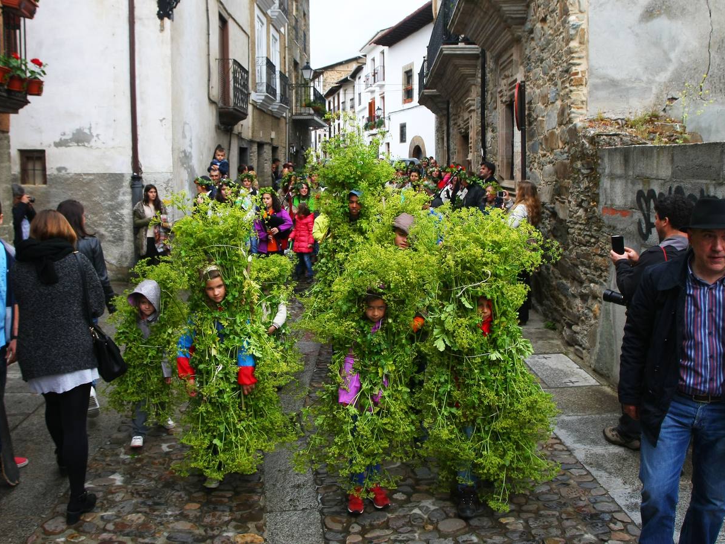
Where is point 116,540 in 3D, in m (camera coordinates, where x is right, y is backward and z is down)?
(-1.35, -3.90, 1.47)

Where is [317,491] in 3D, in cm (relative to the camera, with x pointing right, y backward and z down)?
(-29, -452, 140)

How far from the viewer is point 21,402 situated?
20.0 ft

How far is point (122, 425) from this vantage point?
5627mm

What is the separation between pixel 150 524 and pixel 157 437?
1362 mm

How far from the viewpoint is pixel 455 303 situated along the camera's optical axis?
406 centimetres

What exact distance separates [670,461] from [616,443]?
1.98 m

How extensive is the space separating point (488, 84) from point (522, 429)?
35.4 feet

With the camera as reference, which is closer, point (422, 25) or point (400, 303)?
point (400, 303)

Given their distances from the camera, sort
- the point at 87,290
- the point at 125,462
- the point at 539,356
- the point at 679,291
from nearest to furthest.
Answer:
the point at 679,291 < the point at 87,290 < the point at 125,462 < the point at 539,356

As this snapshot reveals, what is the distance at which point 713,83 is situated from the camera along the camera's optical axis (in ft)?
25.6

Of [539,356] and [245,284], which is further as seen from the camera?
[539,356]

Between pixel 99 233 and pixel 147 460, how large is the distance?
7.59 m

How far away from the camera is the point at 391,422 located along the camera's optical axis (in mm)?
3972

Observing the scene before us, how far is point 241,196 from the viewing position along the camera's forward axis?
467 centimetres

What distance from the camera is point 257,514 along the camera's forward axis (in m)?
4.21

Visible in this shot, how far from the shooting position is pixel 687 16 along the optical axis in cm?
770

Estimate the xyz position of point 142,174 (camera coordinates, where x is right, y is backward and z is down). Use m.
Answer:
(-3.73, -12.04, -1.66)

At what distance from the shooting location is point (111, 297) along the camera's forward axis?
5.63m

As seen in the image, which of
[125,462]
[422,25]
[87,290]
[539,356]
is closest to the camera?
[87,290]

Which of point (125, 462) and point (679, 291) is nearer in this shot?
point (679, 291)

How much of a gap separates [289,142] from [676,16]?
2197 centimetres

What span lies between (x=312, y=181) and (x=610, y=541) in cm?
841
